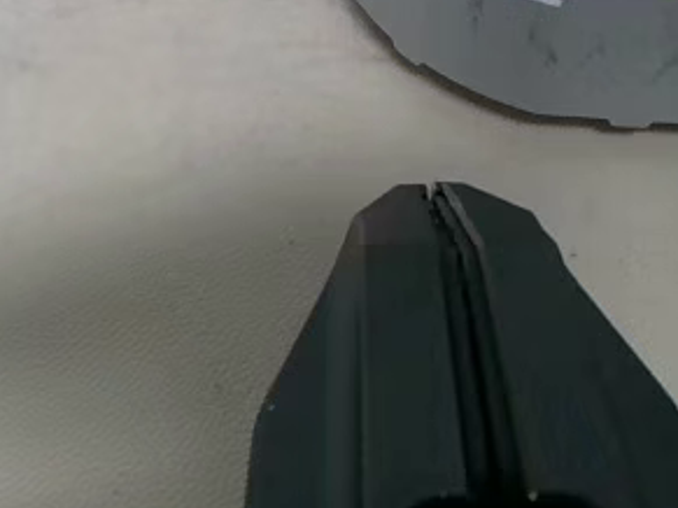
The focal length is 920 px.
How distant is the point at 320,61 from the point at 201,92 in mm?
19

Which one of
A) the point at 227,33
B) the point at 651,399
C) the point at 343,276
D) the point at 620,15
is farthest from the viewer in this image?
the point at 227,33

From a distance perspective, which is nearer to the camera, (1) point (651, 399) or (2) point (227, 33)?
(1) point (651, 399)

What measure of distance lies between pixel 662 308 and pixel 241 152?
0.061 meters

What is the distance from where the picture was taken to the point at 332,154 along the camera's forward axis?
0.133m

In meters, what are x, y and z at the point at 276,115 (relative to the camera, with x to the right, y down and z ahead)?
(-0.009, -0.021, 0.137)

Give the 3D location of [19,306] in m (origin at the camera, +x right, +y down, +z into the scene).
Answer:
(-0.041, 0.006, 0.119)

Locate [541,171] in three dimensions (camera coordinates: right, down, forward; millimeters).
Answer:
(29, -12, 131)

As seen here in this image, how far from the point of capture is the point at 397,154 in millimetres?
133

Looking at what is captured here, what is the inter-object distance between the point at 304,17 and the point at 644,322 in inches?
2.85

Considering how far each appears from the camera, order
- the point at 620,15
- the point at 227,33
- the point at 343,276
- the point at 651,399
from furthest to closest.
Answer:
the point at 227,33 → the point at 620,15 → the point at 343,276 → the point at 651,399

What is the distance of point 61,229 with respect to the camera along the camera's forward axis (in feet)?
0.412

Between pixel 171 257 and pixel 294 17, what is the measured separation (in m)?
0.049

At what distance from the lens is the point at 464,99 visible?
13.9cm

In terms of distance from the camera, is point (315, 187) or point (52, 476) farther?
point (315, 187)

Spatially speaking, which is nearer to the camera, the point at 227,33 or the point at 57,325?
the point at 57,325

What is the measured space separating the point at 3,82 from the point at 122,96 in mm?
19

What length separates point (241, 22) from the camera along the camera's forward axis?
0.148 metres

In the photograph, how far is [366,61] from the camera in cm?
14.4

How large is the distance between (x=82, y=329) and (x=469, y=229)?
0.175 feet

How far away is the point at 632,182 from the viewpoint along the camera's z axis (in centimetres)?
13.0

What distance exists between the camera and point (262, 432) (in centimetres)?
8.0

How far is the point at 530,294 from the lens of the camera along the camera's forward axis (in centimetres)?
7.6
